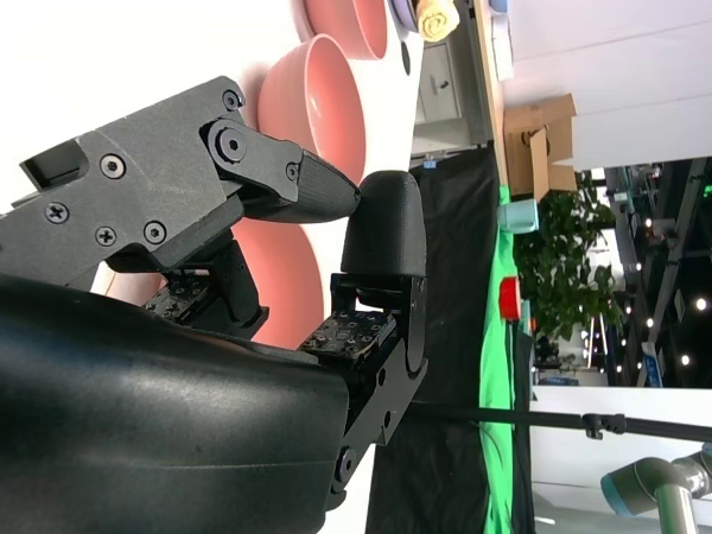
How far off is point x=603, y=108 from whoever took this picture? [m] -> 2.12 m
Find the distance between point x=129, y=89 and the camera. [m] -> 0.24 m
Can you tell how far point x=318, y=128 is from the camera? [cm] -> 43 cm
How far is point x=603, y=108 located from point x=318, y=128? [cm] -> 214 cm
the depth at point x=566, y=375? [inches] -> 174 in
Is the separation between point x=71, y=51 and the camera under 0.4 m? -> yes
